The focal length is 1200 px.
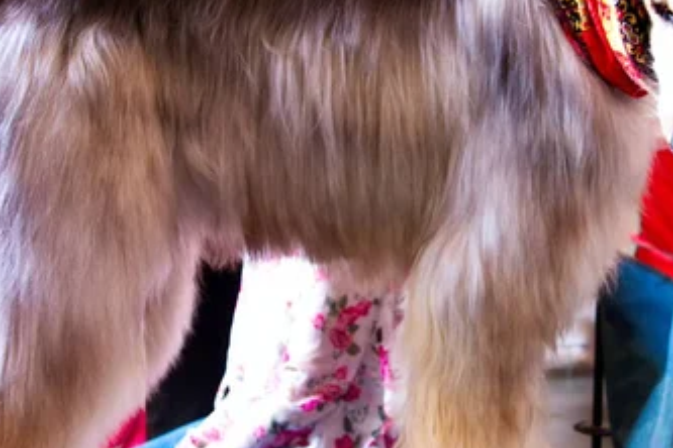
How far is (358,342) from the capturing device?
1558 mm

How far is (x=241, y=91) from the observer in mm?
1090

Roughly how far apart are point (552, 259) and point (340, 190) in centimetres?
20

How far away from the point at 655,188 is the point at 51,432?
2828 millimetres

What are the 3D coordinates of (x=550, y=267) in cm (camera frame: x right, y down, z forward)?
(19, 4, 108)

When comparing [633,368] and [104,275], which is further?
[633,368]

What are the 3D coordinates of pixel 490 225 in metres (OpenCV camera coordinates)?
(0.14, 0.00, 1.07)

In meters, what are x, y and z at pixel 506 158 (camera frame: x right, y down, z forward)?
(0.15, -0.06, 1.06)

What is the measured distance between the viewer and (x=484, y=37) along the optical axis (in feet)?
3.49

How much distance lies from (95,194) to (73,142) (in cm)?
5

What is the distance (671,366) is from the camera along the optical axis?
58.0 inches

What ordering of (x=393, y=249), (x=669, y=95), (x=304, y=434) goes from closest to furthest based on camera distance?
(x=669, y=95), (x=393, y=249), (x=304, y=434)

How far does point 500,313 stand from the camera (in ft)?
3.58

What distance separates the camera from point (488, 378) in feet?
3.63

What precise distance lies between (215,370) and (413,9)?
1.20m

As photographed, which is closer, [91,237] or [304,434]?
[91,237]

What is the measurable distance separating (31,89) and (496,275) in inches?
17.7

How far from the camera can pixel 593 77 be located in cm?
105

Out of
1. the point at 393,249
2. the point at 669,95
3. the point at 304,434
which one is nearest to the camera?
the point at 669,95

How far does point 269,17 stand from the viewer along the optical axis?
43.0 inches

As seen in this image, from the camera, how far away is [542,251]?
1.07 m

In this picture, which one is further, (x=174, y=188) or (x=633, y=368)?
(x=633, y=368)

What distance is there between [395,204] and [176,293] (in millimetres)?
260
